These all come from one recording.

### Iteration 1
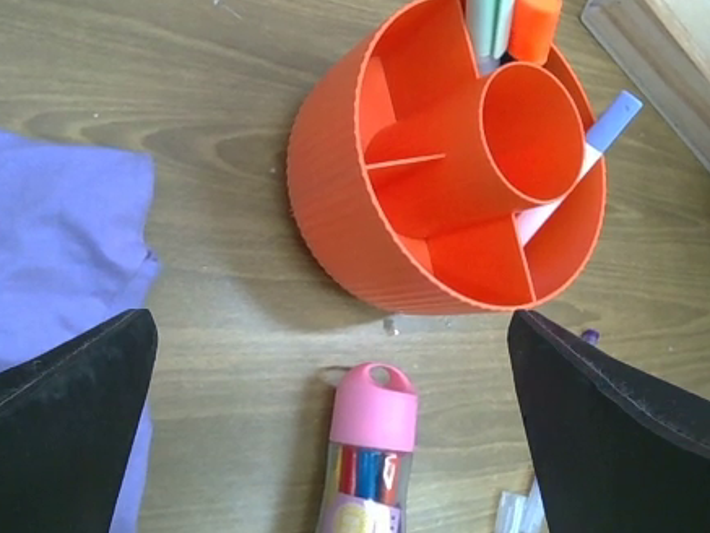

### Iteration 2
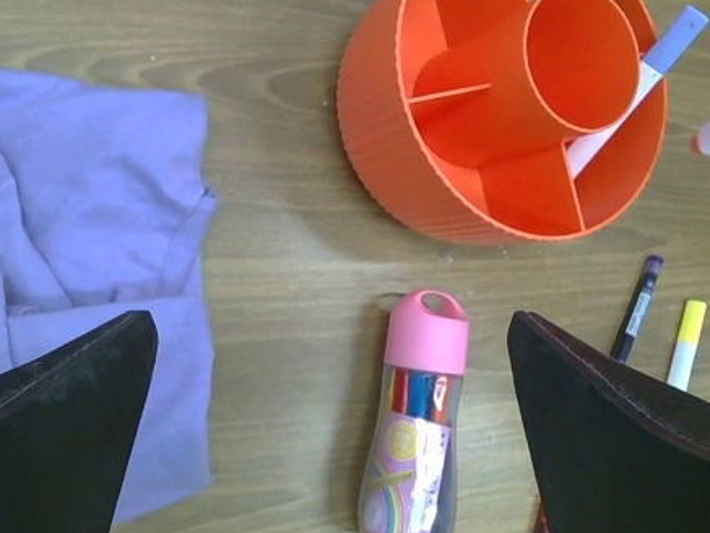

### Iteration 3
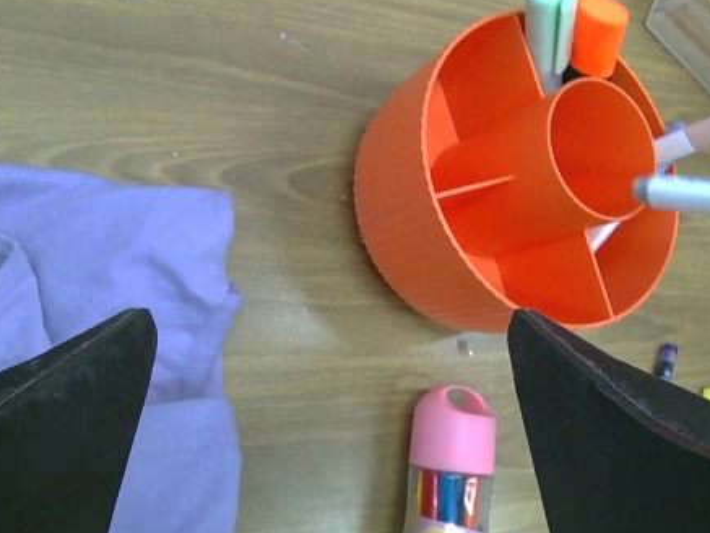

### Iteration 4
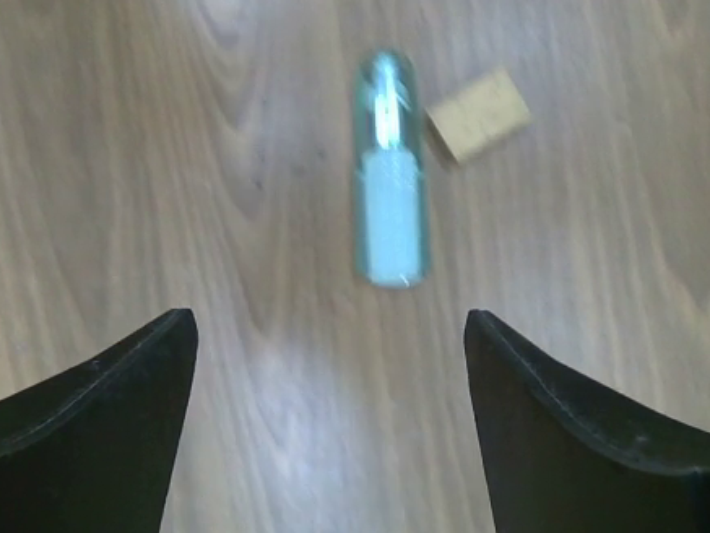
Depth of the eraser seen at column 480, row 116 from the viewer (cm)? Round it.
Looks like 23 cm.
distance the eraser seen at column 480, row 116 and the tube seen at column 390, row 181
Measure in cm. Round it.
Around 4 cm, point to point.
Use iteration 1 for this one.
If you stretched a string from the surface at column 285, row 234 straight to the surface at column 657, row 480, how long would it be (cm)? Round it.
That's roughly 27 cm.
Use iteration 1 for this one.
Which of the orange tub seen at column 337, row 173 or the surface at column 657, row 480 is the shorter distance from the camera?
It looks like the surface at column 657, row 480 is nearer.
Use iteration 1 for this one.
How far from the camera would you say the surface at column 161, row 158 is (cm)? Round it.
Roughly 31 cm from the viewpoint.
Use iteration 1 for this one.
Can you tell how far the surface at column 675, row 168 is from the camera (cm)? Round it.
Close to 52 cm.
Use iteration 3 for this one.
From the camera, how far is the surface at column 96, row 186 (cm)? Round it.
The depth is 28 cm.
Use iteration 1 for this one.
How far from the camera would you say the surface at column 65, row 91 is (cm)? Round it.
29 cm from the camera.
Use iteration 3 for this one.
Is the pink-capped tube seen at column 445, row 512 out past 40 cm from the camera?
no
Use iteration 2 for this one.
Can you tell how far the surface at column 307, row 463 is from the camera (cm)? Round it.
The depth is 34 cm.
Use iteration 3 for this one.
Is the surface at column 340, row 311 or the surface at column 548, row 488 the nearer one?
Should be the surface at column 548, row 488.
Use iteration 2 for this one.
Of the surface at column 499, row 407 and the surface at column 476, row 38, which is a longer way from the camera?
The surface at column 499, row 407 is the more distant one.
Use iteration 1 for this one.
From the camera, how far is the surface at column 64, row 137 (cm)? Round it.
Maybe 29 cm.
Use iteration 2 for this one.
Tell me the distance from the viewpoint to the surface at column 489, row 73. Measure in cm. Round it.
Roughly 27 cm from the viewpoint.
